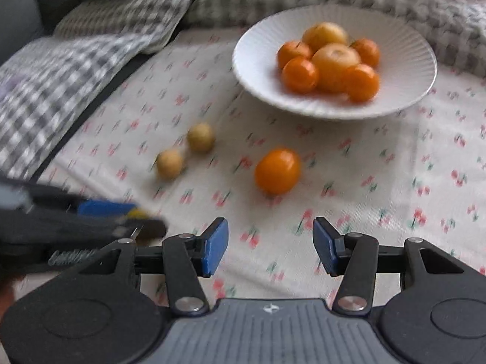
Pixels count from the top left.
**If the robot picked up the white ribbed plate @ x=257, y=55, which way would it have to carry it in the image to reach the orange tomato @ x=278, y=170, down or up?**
down

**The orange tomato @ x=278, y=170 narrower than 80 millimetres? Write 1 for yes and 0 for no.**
1

